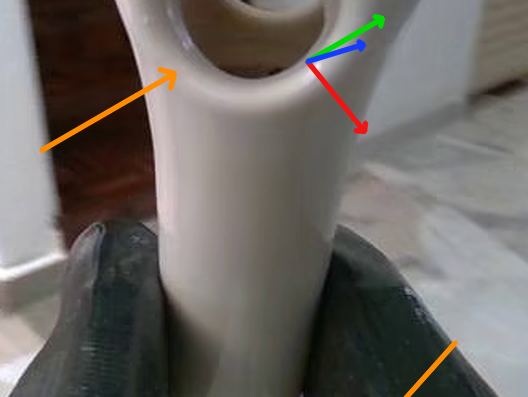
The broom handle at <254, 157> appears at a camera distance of 6.3 centimeters.
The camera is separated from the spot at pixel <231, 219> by 6.8 centimeters.
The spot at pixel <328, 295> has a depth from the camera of 8.2 centimeters.
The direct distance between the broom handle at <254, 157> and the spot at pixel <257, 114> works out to 0.5 centimeters.
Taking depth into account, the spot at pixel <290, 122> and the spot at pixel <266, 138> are 0.3 centimeters apart.
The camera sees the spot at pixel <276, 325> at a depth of 7.8 centimeters.
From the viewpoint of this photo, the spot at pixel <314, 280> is 7.7 centimeters away.
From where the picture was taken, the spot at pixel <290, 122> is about 6.2 centimeters away.
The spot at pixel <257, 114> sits 6.1 centimeters from the camera.
